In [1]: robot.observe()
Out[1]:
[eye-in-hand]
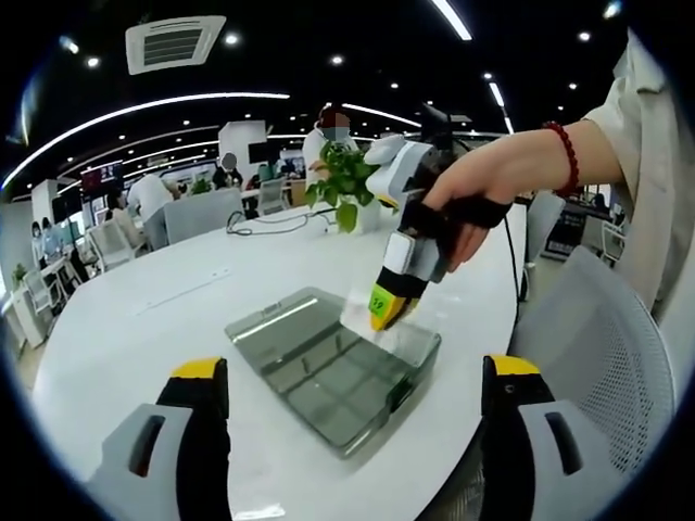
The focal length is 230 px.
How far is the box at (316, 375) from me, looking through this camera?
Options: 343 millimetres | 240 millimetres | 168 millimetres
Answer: 240 millimetres
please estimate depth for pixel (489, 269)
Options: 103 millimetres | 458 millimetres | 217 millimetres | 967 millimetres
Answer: 458 millimetres
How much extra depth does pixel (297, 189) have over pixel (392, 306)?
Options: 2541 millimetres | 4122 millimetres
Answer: 4122 millimetres
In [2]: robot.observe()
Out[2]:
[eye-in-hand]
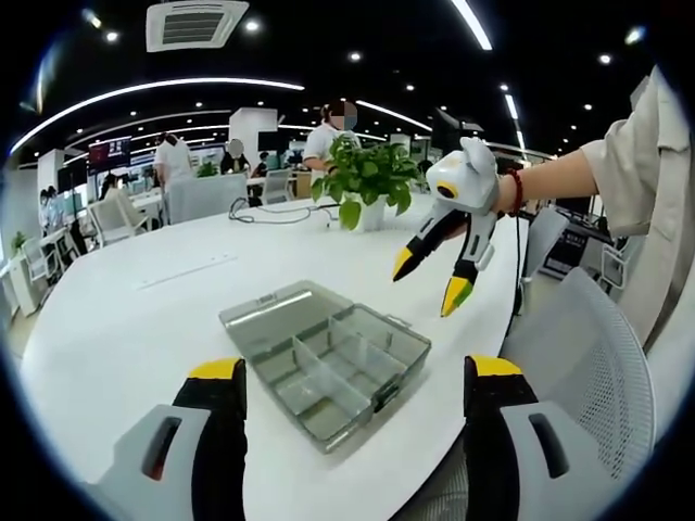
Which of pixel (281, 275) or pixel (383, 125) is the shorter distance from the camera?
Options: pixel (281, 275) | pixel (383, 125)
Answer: pixel (281, 275)
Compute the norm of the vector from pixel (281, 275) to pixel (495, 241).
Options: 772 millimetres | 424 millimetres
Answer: 772 millimetres
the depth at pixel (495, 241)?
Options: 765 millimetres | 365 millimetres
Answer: 765 millimetres
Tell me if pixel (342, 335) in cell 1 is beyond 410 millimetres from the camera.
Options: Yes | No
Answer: No
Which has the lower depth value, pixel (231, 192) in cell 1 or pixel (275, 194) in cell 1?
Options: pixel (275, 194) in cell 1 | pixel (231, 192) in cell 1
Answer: pixel (231, 192) in cell 1
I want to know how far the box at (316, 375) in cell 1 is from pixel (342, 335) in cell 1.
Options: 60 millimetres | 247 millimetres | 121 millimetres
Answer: 60 millimetres
